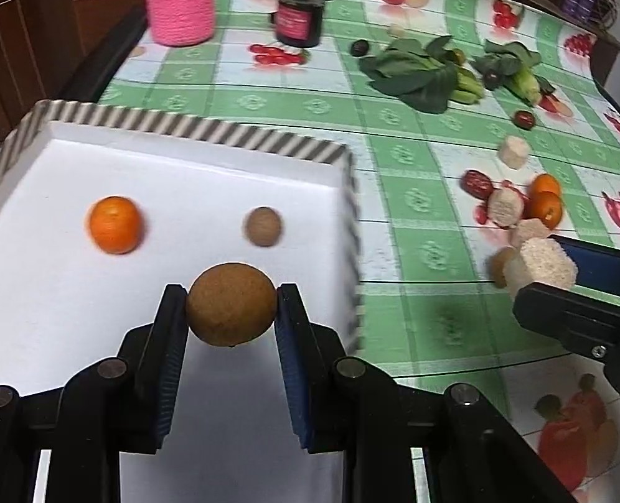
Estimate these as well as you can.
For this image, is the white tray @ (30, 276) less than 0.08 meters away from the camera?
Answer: no
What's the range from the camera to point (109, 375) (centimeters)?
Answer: 7.2 centimeters
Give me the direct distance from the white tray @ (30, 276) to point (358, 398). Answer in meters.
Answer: 0.190 meters
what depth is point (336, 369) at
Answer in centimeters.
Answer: 8.4 centimeters
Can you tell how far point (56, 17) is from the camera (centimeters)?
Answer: 89.7 centimeters
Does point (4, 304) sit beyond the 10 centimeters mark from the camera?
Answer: yes
